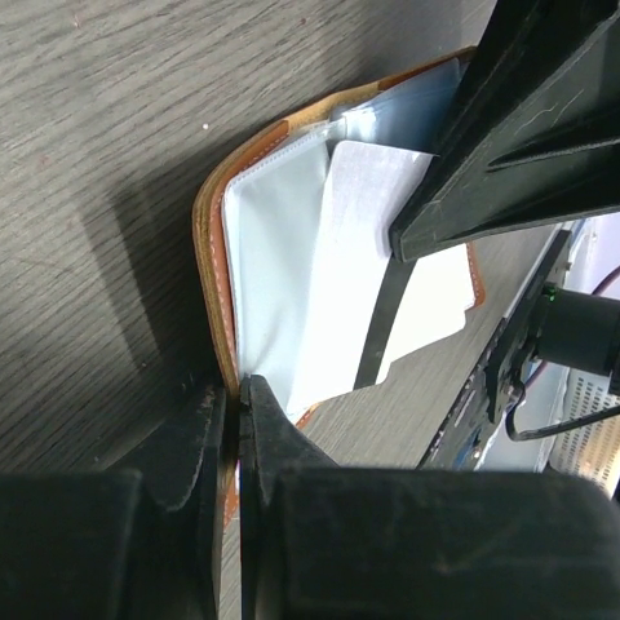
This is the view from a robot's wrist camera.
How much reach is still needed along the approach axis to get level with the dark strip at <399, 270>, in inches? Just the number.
1.9

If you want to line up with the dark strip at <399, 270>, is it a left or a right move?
right

